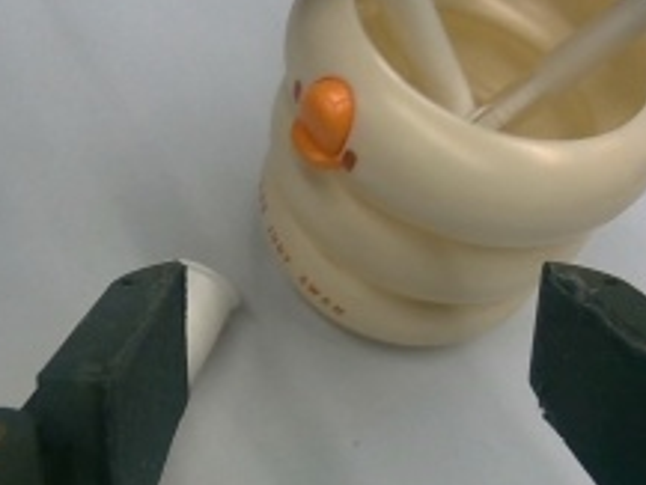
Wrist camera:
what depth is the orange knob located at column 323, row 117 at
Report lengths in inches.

5.7

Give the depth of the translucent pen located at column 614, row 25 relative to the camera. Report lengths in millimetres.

166

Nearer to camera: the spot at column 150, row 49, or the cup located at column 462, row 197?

cup located at column 462, row 197

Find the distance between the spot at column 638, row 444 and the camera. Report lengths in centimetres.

7.7

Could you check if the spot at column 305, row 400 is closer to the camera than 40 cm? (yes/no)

yes

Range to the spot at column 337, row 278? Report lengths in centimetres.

19.3

